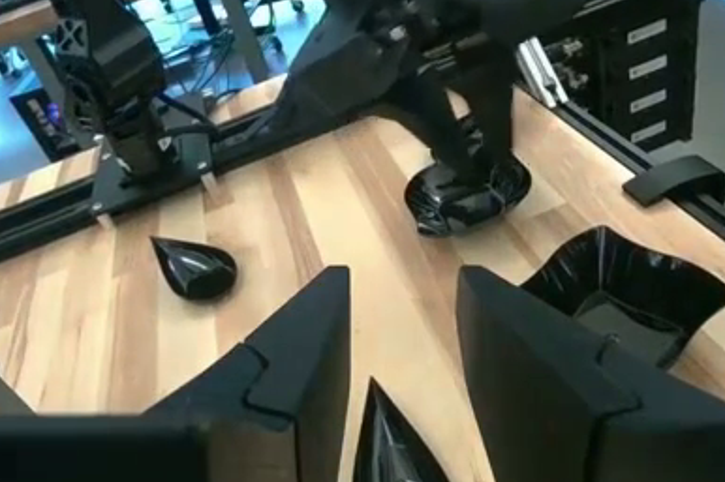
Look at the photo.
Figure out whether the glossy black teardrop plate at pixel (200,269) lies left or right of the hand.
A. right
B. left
B
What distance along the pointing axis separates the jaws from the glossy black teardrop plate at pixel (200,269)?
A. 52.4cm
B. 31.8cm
B
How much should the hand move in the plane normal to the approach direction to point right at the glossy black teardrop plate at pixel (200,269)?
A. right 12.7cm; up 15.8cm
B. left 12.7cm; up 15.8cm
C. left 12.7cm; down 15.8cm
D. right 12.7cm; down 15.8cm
C
